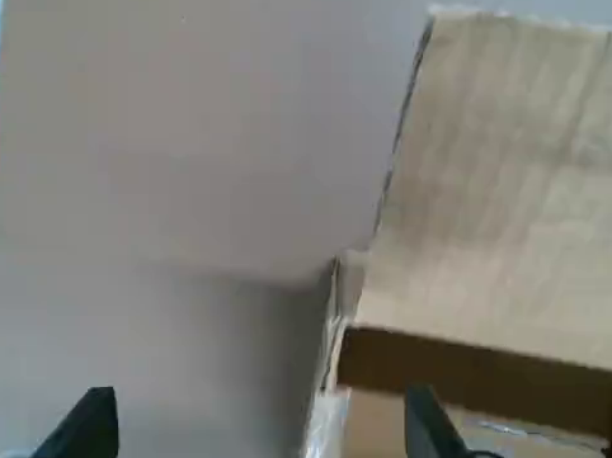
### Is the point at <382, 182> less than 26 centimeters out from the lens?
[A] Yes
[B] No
[B] No

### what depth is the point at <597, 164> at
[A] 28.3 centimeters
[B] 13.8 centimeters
[B] 13.8 centimeters

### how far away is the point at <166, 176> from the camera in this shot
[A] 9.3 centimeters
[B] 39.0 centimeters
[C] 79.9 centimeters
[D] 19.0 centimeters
[B] 39.0 centimeters

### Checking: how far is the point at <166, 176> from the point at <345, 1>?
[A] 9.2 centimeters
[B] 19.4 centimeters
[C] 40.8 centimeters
[B] 19.4 centimeters

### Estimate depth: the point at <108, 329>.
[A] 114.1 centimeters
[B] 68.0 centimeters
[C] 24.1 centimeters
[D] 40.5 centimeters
[D] 40.5 centimeters

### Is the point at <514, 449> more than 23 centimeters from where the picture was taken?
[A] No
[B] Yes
[B] Yes

